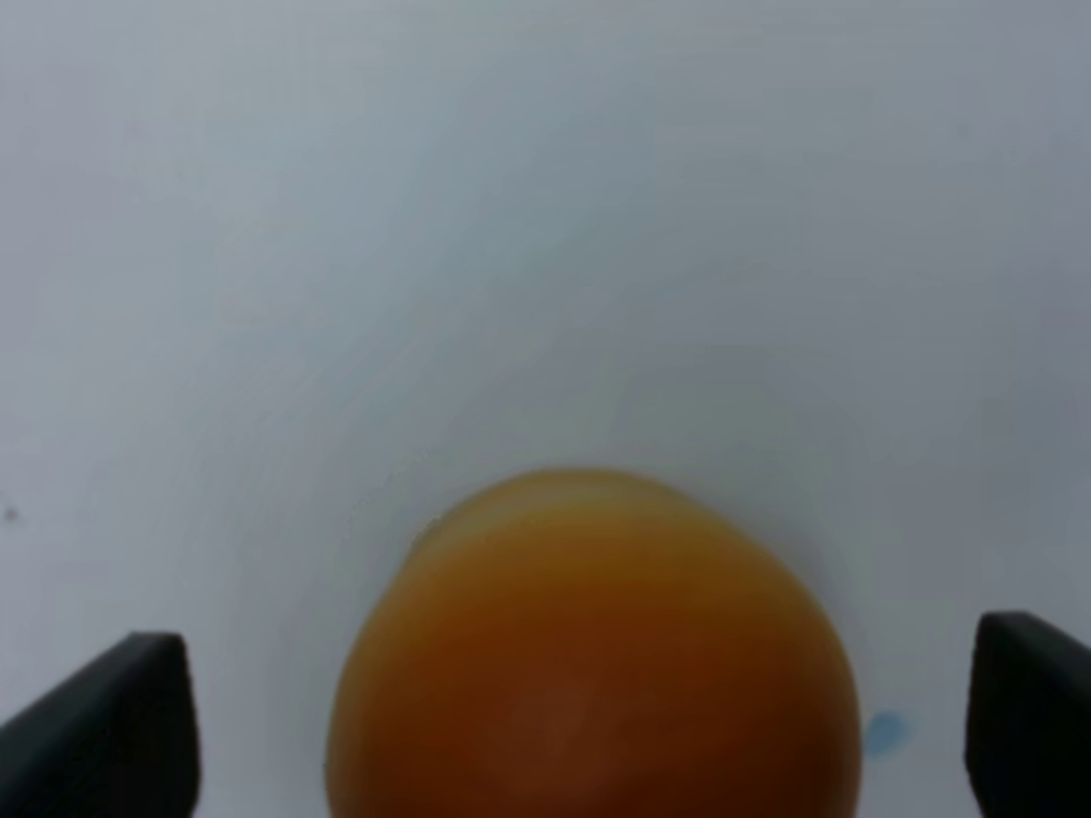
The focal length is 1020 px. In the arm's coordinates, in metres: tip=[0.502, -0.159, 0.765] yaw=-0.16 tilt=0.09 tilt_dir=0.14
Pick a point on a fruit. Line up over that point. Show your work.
Fruit: pixel (588, 655)
Where the gripper would land: (581, 679)
Gap right in the image ≈ 0.000 m
Gap up in the image ≈ 0.004 m
Image right, in the arm's axes = (cos(yaw), sin(yaw)) = (cos(-0.16), sin(-0.16)) = (0.987, -0.159)
Image up, in the arm's axes = (-sin(yaw), cos(yaw)) = (0.159, 0.987)
Move = gap right × image right + gap up × image up = 0.000 × (0.987, -0.159) + 0.004 × (0.159, 0.987) = (0.001, 0.004) m
New position = tip + move = (0.502, -0.159) + (0.001, 0.004) = (0.503, -0.155) m
Length of the move = √(0.001² + 0.004²) = 0.004 m
Lined up before moving (within 0.02 m)? 0.004 < 0.02, so yes
